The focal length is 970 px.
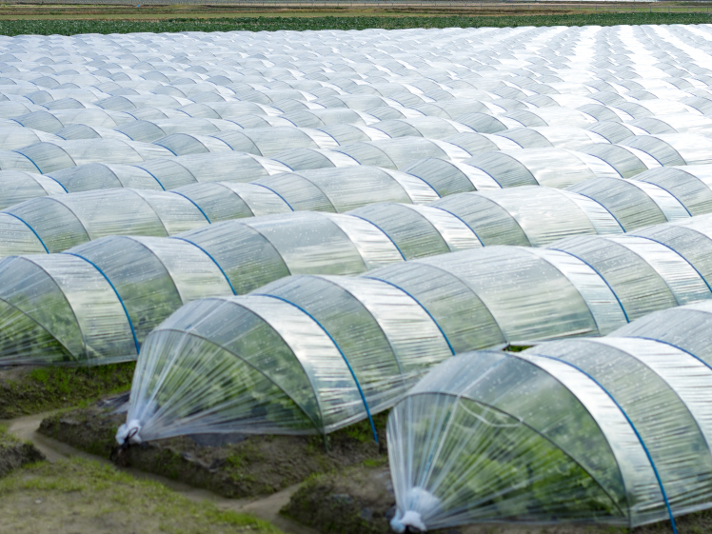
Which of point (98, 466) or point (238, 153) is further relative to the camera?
point (238, 153)

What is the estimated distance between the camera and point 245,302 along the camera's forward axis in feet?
63.4

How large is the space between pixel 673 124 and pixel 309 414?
3327 cm

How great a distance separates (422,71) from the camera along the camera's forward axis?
228ft

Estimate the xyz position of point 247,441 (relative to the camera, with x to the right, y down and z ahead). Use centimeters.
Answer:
(-199, 321, 1778)

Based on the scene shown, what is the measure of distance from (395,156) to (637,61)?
4582 centimetres

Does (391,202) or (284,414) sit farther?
(391,202)

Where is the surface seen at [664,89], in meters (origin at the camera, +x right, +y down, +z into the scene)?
(19.16, -11.05, 60.50)

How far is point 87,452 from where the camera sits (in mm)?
18241

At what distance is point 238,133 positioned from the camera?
42.1m

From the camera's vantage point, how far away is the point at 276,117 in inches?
1903

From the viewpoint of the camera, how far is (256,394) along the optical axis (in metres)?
18.1

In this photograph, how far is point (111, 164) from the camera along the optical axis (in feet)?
116

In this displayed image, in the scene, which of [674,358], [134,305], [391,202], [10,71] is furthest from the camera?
[10,71]

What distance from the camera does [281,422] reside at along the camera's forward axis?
710 inches

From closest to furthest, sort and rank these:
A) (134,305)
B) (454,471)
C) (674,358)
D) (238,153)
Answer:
1. (454,471)
2. (674,358)
3. (134,305)
4. (238,153)

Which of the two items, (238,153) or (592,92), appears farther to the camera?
(592,92)

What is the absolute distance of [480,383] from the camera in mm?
15582

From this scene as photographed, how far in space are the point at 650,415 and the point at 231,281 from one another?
39.0 feet

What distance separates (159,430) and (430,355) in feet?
19.2

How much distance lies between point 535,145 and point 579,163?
15.5 feet

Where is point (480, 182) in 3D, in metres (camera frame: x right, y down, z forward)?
(4.41, -3.01, 34.49)

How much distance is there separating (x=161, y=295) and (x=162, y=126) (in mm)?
22267
